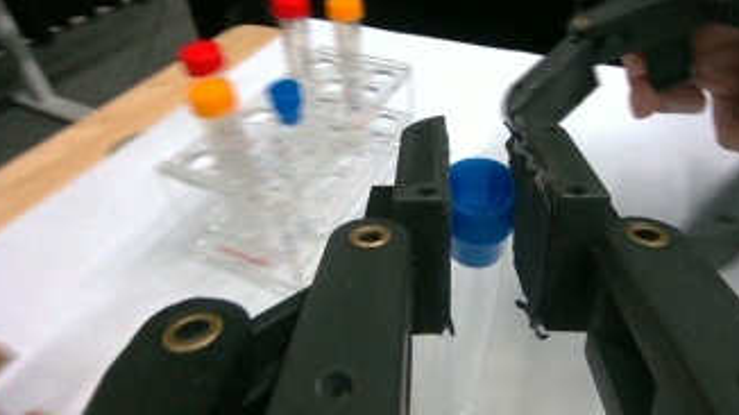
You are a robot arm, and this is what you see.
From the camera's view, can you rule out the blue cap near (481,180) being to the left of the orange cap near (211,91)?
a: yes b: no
a
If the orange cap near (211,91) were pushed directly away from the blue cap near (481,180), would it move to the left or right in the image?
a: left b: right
a
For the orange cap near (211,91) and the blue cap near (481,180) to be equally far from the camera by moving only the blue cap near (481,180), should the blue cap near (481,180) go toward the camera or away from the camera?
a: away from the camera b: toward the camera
a
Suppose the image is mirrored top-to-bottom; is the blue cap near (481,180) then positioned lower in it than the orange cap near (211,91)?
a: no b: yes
a
